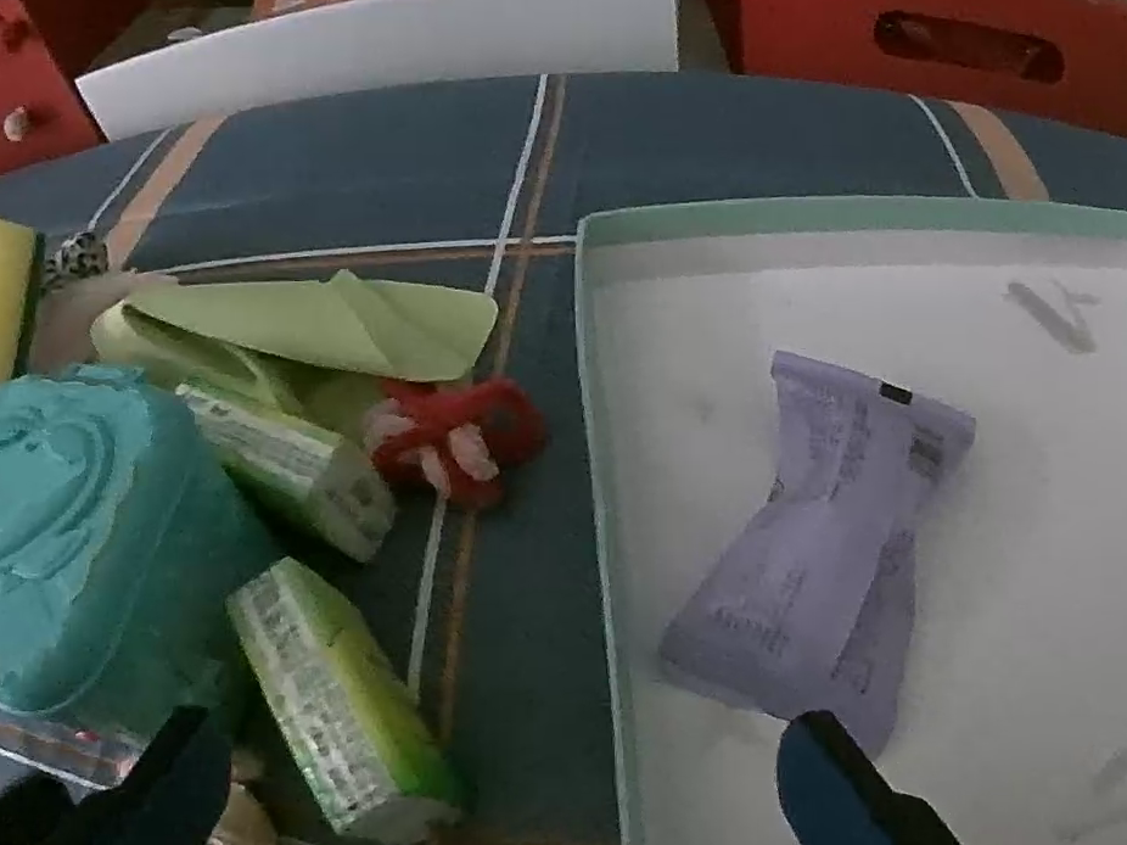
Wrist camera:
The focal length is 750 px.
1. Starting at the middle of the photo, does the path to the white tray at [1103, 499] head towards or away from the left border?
Away from.
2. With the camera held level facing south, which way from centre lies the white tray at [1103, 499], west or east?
West.
